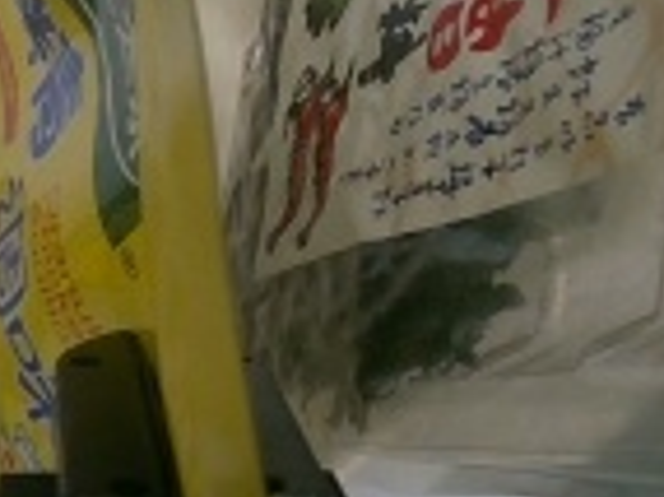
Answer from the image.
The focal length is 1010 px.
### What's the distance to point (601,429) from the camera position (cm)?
14.6 centimeters

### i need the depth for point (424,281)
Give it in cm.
17.9 centimeters

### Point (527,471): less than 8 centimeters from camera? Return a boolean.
false

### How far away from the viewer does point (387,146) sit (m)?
0.199 meters

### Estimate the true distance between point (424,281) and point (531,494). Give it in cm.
3.9 centimeters

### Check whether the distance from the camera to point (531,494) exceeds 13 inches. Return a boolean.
false

